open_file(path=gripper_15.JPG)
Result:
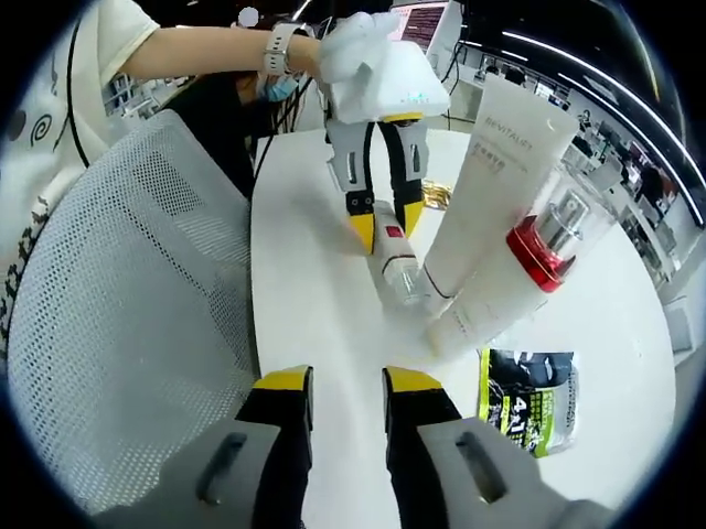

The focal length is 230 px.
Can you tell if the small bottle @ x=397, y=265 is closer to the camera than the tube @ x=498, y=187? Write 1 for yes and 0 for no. 0
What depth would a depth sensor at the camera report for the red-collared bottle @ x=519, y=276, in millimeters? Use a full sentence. In this image, the depth of the red-collared bottle @ x=519, y=276 is roughly 89 mm.
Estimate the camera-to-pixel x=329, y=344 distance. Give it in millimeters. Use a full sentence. In camera coordinates, pixel x=329, y=344 has a depth of 180 mm.
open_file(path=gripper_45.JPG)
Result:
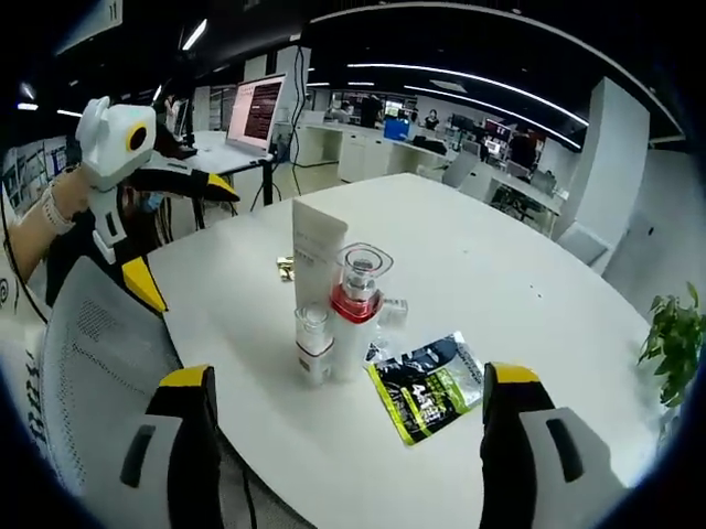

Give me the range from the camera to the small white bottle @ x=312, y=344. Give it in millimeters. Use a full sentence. Along the camera's viewing axis, the small white bottle @ x=312, y=344 is 188 mm out.
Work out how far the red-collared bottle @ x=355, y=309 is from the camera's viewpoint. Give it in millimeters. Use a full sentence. The red-collared bottle @ x=355, y=309 has a depth from the camera of 181 mm.
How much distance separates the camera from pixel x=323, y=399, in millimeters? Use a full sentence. In camera coordinates, pixel x=323, y=399 has a depth of 232 mm.
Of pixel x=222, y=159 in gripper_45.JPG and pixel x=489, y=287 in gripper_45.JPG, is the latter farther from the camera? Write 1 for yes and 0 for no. 0
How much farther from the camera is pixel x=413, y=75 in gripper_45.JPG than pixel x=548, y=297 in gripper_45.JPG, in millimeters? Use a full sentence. Relative to pixel x=548, y=297 in gripper_45.JPG, pixel x=413, y=75 in gripper_45.JPG is further back by 3440 mm.
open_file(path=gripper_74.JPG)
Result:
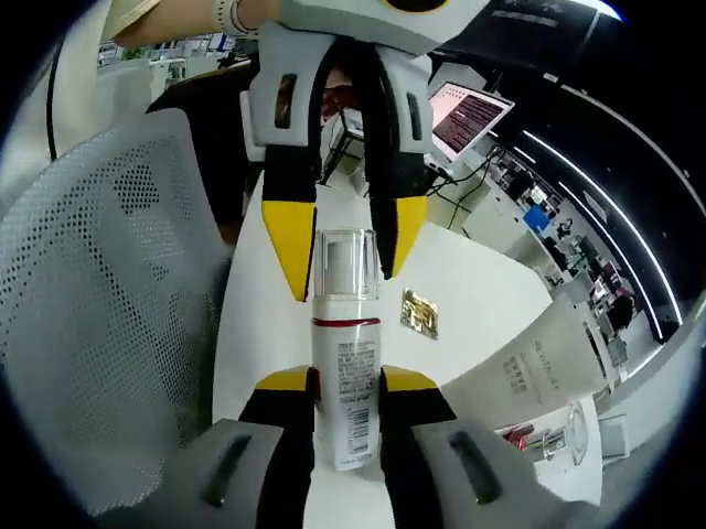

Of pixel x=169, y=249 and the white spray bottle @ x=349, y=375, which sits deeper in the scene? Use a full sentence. Out of pixel x=169, y=249 and the white spray bottle @ x=349, y=375, the one further from the camera is pixel x=169, y=249.
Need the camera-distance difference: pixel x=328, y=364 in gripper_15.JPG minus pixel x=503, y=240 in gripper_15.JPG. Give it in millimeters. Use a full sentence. Compared with pixel x=503, y=240 in gripper_15.JPG, pixel x=328, y=364 in gripper_15.JPG is farther from the lens by 72 mm.
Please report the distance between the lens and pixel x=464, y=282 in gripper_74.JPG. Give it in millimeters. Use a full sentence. The z-distance from the camera to pixel x=464, y=282 in gripper_74.JPG is 433 mm.
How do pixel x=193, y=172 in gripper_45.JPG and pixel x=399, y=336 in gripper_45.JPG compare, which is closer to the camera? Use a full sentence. Comparing pixel x=193, y=172 in gripper_45.JPG and pixel x=399, y=336 in gripper_45.JPG, the smaller distance from the camera belongs to pixel x=193, y=172 in gripper_45.JPG.
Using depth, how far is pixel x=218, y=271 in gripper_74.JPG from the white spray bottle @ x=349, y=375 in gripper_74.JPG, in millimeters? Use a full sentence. The real-world distance between pixel x=218, y=271 in gripper_74.JPG and the white spray bottle @ x=349, y=375 in gripper_74.JPG is approximately 196 mm.
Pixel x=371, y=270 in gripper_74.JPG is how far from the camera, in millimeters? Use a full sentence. Seen from the camera, pixel x=371, y=270 in gripper_74.JPG lies at a depth of 104 mm.
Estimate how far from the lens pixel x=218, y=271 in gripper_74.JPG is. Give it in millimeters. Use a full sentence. Pixel x=218, y=271 in gripper_74.JPG is at a depth of 223 mm.
